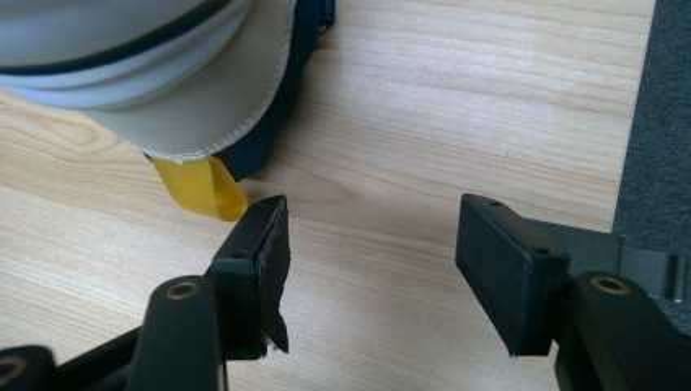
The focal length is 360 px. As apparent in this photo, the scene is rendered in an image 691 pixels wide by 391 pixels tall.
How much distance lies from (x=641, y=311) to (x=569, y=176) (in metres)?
0.096

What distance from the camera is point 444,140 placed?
0.150m

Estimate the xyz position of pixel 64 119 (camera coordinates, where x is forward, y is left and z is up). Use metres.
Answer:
(0.175, 0.140, 0.038)

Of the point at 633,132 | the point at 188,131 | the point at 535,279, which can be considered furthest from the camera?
the point at 633,132

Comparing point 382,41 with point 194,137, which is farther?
point 382,41

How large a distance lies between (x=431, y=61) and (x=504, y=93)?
0.034m

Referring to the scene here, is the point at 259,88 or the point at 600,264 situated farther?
the point at 600,264

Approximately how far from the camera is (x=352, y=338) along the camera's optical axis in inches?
5.70

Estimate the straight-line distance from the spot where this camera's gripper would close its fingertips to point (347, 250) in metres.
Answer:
0.041

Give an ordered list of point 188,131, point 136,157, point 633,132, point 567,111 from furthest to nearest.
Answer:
point 633,132 → point 136,157 → point 567,111 → point 188,131

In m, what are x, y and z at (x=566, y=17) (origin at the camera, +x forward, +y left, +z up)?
(0.149, -0.094, 0.076)

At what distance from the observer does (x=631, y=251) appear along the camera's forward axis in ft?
0.497

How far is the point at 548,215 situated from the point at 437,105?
64 mm

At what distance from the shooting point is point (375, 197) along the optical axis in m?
0.151

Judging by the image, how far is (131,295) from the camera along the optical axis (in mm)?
159

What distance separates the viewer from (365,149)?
154 millimetres

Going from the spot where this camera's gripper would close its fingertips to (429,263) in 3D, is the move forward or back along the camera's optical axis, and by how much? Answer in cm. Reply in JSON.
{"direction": "forward", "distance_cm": 3.2}

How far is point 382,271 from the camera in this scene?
0.481 ft

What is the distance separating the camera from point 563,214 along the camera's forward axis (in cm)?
14.0

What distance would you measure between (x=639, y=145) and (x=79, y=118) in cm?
95.9

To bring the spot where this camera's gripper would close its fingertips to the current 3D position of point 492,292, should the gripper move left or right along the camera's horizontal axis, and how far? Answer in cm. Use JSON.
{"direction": "right", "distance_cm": 2.6}

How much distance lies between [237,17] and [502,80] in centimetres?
11.9

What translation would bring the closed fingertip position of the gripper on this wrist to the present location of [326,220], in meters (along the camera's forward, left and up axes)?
(0.040, 0.017, -0.004)

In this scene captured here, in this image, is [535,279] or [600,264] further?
[600,264]

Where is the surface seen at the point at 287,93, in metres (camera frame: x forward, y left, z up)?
(0.119, 0.019, 0.034)

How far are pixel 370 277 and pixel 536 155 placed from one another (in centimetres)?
8.5

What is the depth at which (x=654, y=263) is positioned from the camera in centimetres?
15.3
